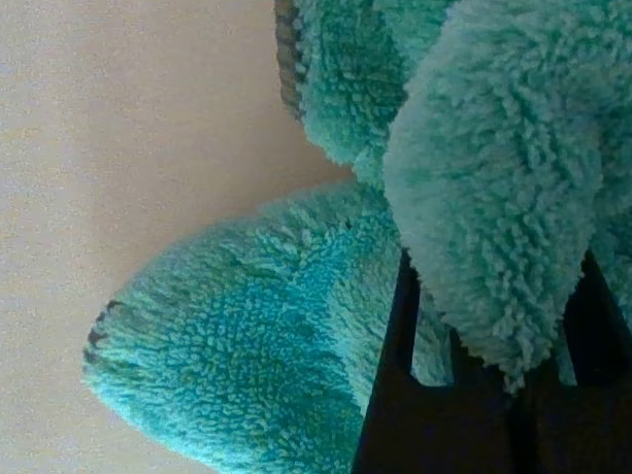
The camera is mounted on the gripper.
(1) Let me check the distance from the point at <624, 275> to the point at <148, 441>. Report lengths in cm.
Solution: 11.0 cm
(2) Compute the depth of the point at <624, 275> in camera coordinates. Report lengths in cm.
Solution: 11.7 cm
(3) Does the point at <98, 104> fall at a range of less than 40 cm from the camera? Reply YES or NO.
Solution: YES
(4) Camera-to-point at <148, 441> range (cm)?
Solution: 16.0 cm
